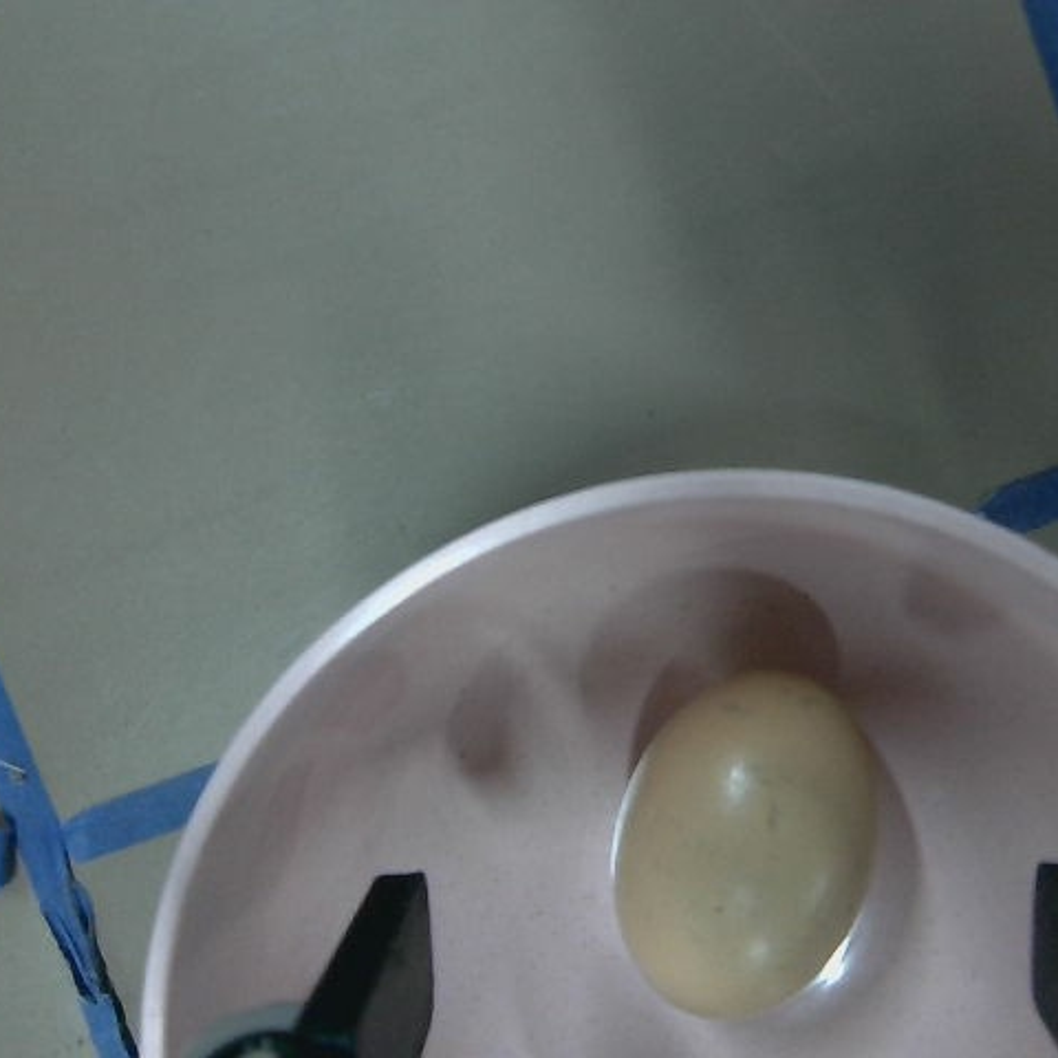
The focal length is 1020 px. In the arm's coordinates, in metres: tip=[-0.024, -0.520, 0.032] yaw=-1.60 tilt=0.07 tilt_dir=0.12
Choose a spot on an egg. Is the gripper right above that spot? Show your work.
Egg: at (743, 827)
Where the gripper would land: (723, 897)
Offset right in the picture ~ 0.004 m
Offset up in the picture ~ 0.011 m
Picture right, in the arm's axes = (cos(yaw), sin(yaw)) = (cos(-1.60), sin(-1.60)) = (-0.029, -1.000)
Picture up, in the arm's axes = (-sin(yaw), cos(yaw)) = (1.000, -0.029)
Move = offset right * picture right + offset up * picture up = 0.004 * (-0.029, -1.000) + 0.011 * (1.000, -0.029) = (0.011, -0.004) m
Target = tip + move = (-0.024, -0.520) + (0.011, -0.004) = (-0.013, -0.524) m
Length of the move = sqrt(0.011**2 + (-0.004)**2) = 0.012 m
Lined up (within 0.02 m)? 0.012 < 0.02, so yes
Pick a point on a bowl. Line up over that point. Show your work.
Bowl: at (455, 737)
Where the gripper would land: (723, 897)
Offset right in the picture ~ -0.047 m
Offset up in the picture ~ 0.021 m
Picture right, in the arm's axes = (cos(yaw), sin(yaw)) = (cos(-1.60), sin(-1.60)) = (-0.029, -1.000)
Picture up, in the arm's axes = (-sin(yaw), cos(yaw)) = (1.000, -0.029)
Move = offset right * picture right + offset up * picture up = -0.047 * (-0.029, -1.000) + 0.021 * (1.000, -0.029) = (0.022, 0.046) m
Target = tip + move = (-0.024, -0.520) + (0.022, 0.046) = (-0.002, -0.474) m
Length of the move = sqrt(0.022**2 + 0.046**2) = 0.051 m
Lined up before the move (within 0.02 m)? 0.051 >= 0.02, so no
